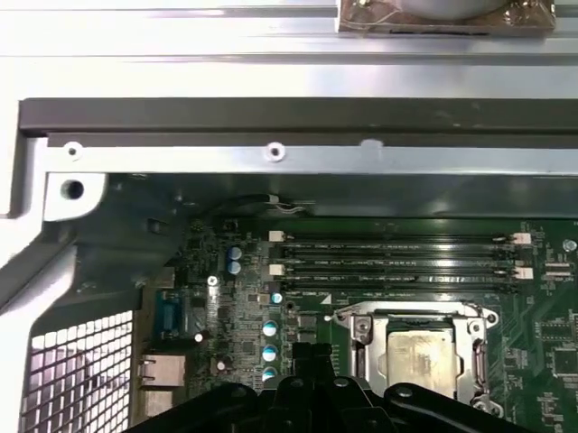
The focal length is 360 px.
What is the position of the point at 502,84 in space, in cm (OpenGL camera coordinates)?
(16.1, 10.2, -26.5)

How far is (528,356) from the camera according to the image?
0.721 feet

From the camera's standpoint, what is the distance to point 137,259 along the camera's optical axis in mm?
149

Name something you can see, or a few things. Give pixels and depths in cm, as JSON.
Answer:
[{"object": "board", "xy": [542, 356], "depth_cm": 22.0}]

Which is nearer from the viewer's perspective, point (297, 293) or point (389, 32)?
point (297, 293)

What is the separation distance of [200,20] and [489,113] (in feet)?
0.849

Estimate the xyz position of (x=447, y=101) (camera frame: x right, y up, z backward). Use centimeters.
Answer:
(3.8, 2.8, -8.5)

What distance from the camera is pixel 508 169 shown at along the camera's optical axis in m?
0.084

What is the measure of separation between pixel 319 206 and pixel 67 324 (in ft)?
0.435

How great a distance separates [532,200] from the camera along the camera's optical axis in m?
0.179

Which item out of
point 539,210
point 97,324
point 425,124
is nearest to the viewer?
point 425,124

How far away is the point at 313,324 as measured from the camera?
0.220m

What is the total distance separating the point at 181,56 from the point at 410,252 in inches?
8.68

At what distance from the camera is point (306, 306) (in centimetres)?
22.7

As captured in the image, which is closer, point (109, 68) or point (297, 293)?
point (297, 293)

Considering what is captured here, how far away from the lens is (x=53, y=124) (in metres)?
0.088

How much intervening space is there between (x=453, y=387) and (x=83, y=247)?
0.698ft

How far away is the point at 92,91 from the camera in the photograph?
268 mm
